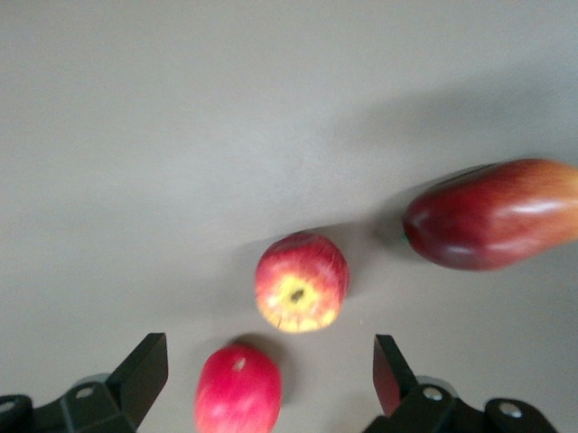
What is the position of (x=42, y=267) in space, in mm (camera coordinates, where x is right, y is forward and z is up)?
(-255, 355, -48)

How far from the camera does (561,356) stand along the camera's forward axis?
0.272 metres

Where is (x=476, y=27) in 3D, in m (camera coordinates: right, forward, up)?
(0.125, 0.235, 0.131)

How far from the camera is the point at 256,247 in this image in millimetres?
303

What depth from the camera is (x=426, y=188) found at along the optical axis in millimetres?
264

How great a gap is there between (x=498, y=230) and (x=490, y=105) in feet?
0.311

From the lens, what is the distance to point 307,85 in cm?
26.6

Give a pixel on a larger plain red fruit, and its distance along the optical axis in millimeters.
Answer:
(237, 391), 269 millimeters

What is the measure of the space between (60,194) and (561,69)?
420mm

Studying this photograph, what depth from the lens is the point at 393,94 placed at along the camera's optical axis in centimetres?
25.5

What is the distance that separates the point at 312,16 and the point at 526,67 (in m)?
0.152

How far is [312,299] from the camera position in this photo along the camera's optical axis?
0.777 feet

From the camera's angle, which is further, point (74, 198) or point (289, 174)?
point (74, 198)

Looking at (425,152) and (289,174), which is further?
(289,174)

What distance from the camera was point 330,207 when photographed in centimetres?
28.3

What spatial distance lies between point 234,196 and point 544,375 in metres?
0.290

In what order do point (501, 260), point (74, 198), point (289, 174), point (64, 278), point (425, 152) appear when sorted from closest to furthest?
1. point (501, 260)
2. point (425, 152)
3. point (289, 174)
4. point (74, 198)
5. point (64, 278)

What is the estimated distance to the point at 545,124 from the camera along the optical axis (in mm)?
240
